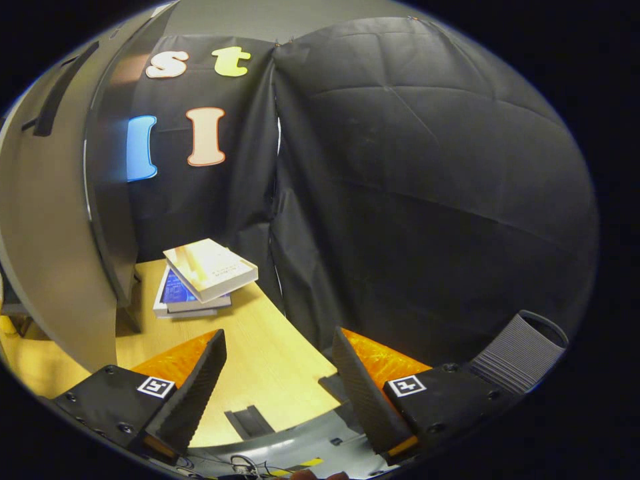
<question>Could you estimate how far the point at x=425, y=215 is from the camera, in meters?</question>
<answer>Roughly 0.503 m.</answer>
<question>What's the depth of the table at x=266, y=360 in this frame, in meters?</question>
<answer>Roughly 0.349 m.</answer>
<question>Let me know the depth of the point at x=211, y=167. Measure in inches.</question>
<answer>Around 29.1 in.</answer>
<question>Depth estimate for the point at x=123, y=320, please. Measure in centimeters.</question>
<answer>31.2 cm.</answer>
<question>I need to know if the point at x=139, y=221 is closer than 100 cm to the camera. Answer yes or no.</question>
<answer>Yes</answer>
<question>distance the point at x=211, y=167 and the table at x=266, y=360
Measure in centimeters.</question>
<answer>About 80.0 cm.</answer>
